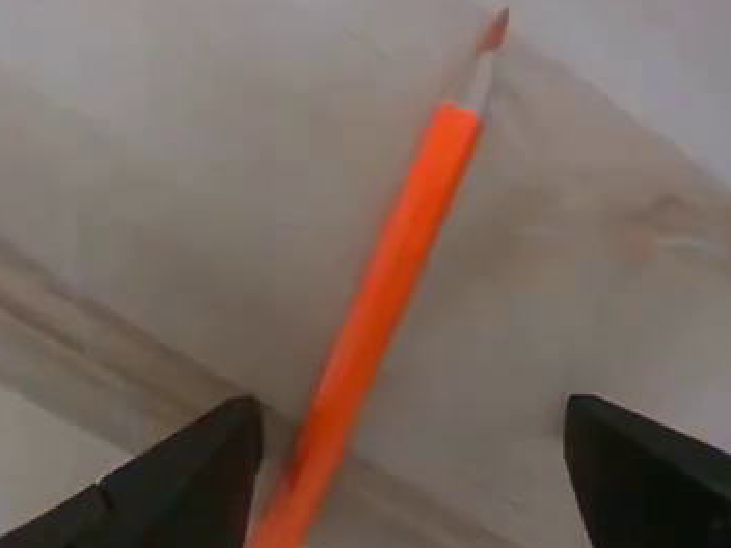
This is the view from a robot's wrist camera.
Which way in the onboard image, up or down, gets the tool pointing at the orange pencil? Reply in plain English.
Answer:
Go up to aim at the orange pencil.
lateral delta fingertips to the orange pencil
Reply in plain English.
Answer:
It comes to 0.1 in to the right.
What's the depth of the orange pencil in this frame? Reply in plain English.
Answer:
Looks like 3.8 in.
